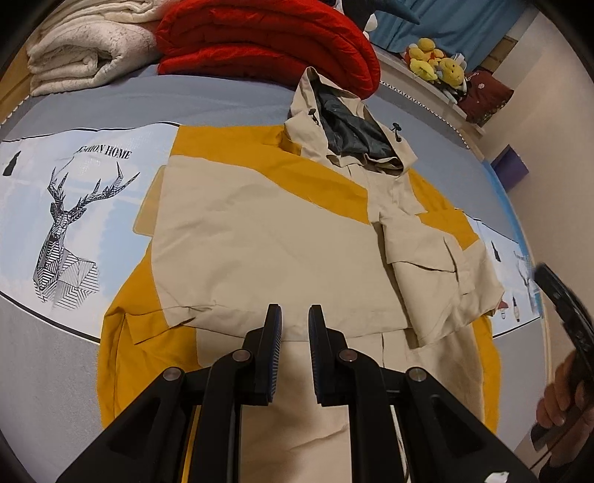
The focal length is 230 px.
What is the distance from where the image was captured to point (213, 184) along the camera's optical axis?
8.66 inches

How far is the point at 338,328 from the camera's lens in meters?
0.226

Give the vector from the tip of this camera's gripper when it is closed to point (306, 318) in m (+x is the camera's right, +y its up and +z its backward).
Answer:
(0.011, -0.031, -0.089)

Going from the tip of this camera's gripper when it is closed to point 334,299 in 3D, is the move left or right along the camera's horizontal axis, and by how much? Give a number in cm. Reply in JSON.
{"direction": "right", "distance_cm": 4.3}

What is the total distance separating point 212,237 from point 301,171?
14.4cm

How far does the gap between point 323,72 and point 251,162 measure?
15.22 inches

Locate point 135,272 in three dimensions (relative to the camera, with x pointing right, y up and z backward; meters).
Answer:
(-0.146, -0.018, -0.169)

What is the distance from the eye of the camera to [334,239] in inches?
10.85

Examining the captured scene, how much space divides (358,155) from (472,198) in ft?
1.612

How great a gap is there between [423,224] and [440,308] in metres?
0.123

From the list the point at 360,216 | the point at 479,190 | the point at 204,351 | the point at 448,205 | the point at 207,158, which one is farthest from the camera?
the point at 479,190

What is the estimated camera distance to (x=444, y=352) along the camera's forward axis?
0.842 feet

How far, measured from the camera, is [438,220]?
1.186ft

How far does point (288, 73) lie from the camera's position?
0.425m

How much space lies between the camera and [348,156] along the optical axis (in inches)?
14.09

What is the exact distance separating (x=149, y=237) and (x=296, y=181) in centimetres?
18.8

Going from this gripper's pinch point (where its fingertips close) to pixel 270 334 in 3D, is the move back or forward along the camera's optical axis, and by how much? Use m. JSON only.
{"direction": "back", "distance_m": 0.035}

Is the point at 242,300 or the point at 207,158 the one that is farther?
the point at 207,158

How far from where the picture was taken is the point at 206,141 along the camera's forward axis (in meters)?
0.251

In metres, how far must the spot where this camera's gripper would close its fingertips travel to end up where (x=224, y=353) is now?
0.099

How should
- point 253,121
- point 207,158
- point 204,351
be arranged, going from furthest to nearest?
point 253,121 → point 207,158 → point 204,351

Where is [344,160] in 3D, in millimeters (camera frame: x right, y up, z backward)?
(82, 153, -352)

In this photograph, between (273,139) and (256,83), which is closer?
(273,139)

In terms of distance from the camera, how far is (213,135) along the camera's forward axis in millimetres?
260

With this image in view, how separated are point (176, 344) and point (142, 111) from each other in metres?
0.403

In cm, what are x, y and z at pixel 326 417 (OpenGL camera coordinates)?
(3.1, -16.4, -18.1)
